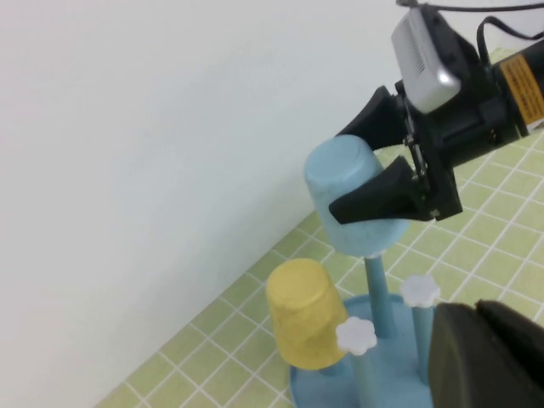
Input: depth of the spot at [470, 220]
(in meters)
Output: 0.724 m from the camera.
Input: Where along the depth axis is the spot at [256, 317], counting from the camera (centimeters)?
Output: It's roughly 68.1 cm from the lens.
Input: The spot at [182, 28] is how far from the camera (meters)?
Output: Depth: 0.503 m.
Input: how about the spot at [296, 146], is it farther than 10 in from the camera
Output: yes
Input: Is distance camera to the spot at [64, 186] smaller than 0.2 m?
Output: no
